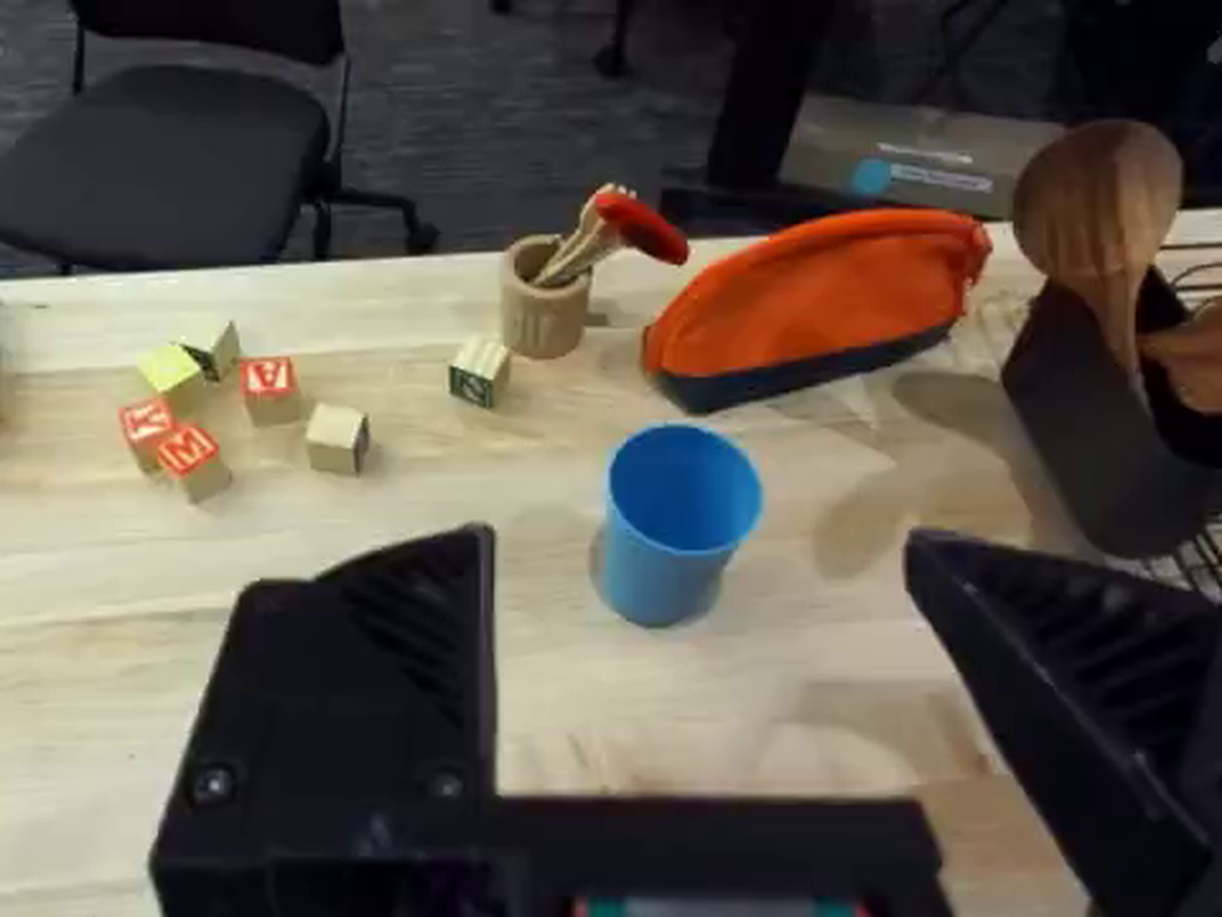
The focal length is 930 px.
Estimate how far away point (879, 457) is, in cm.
59.0
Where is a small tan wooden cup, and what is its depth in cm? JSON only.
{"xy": [546, 296], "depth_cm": 58.3}
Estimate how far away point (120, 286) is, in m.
0.656
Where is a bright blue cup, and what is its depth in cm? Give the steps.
Position in the image: (673, 520)
Edge pixels: (666, 625), (693, 423)
Size in pixels = sqrt((693 - 666)^2 + (625 - 423)^2) = 204 px
Actual size: about 11.2 cm
Depth = focal length * actual size / size in pixels = 930 * 11.2 / 204 = 51.1 cm
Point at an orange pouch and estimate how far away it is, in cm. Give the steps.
Position in the image: (818, 301)
Edge pixels: (643, 348), (985, 257)
Size in pixels = sqrt((985 - 643)^2 + (348 - 257)^2) = 354 px
Actual size: about 23.2 cm
Depth = focal length * actual size / size in pixels = 930 * 23.2 / 354 = 60.9 cm
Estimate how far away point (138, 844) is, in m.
0.448
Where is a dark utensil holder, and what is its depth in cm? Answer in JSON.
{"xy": [1129, 419], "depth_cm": 47.7}
